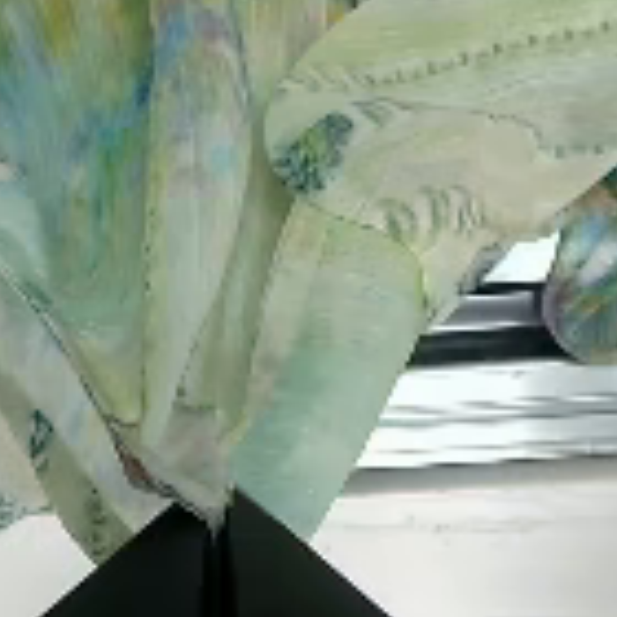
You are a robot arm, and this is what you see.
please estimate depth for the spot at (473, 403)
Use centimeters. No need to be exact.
Somewhere near 35 cm.

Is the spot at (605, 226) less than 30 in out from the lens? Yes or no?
Yes

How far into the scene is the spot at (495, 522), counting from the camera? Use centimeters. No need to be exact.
The camera is 37 cm from the spot at (495, 522).

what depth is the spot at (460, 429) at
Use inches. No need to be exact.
14 in.

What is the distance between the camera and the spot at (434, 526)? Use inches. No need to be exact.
The depth is 15 in.

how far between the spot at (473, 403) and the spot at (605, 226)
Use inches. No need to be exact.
Just about 3 in.

